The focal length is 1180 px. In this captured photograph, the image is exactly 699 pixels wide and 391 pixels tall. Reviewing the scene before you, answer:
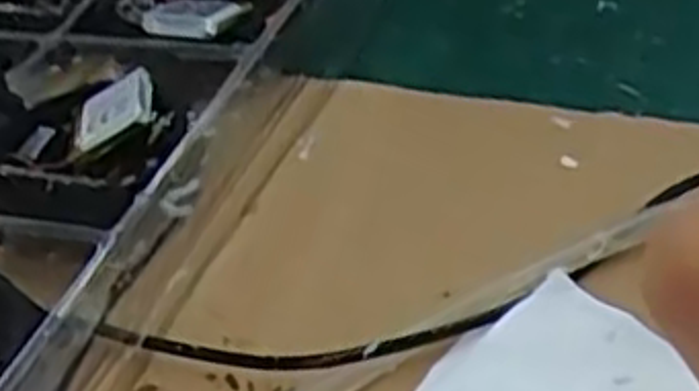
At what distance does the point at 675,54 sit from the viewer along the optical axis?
0.329 metres

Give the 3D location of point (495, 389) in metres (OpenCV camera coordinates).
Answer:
(0.029, 0.039, 0.232)

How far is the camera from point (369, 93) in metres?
0.323

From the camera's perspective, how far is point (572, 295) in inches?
9.76

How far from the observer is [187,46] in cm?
30.6

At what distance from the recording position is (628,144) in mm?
294

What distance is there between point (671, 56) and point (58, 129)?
0.166 meters

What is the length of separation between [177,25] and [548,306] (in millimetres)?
125

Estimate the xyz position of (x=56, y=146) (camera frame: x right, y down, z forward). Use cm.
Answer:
(-7.2, -1.2, 30.2)

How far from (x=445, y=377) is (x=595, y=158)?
3.42 inches

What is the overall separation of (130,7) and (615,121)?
0.441ft

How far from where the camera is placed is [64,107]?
12.06 inches

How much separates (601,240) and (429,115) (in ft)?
0.254

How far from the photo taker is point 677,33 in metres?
0.337

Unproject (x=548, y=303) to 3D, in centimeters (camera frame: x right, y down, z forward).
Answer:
(4.2, 2.3, 24.6)

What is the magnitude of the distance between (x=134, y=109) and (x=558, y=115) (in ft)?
0.352

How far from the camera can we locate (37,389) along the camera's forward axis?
23.6cm

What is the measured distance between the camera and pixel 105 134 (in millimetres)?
287
